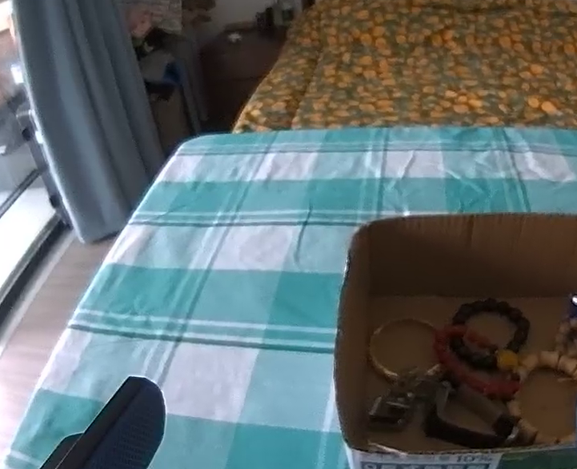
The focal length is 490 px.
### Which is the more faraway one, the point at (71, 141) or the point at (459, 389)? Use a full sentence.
Between the point at (71, 141) and the point at (459, 389), the more distant from the lens is the point at (71, 141).

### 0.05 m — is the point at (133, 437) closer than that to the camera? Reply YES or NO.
NO

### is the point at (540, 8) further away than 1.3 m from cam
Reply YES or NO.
YES

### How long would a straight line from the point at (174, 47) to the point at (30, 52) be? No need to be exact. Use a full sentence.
Between the point at (174, 47) and the point at (30, 52), the distance is 0.8 m.

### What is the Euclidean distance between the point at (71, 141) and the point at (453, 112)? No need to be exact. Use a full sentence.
Going straight from the point at (71, 141) to the point at (453, 112) covers 1.3 m.

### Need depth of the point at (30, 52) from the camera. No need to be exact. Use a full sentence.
The distance from the camera to the point at (30, 52) comes out to 1.5 m.

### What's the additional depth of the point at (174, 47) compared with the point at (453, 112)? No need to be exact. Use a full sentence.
Taking the point at (453, 112) as the reference, the point at (174, 47) is farther away by 0.8 m.

